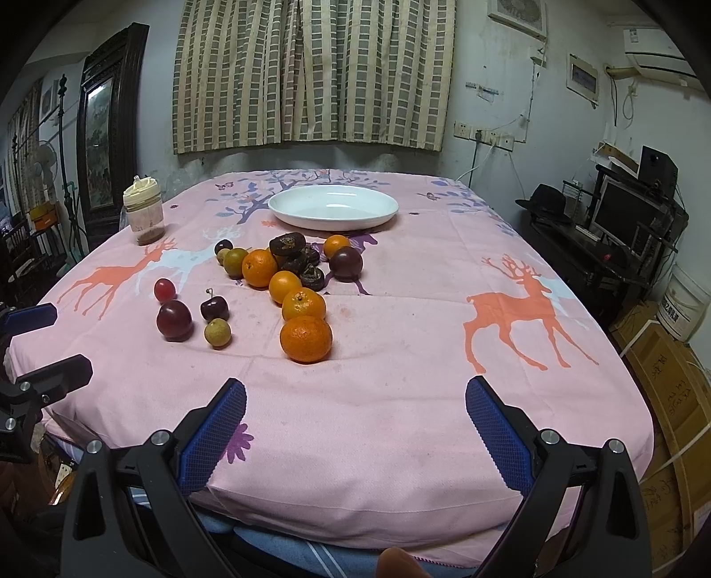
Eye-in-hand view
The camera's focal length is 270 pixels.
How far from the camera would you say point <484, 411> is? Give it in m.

around 0.089m

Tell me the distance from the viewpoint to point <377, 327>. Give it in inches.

around 10.6in

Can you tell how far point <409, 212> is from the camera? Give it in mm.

around 561mm

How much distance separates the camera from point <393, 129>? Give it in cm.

around 101.2cm

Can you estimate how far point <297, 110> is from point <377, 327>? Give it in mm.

around 1229mm

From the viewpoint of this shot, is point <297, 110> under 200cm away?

yep

